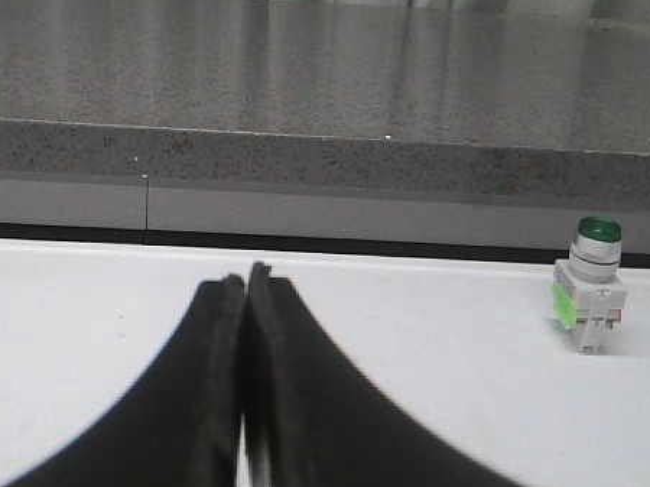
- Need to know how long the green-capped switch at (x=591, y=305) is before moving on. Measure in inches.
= 3.3
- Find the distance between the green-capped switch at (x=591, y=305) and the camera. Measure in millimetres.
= 430
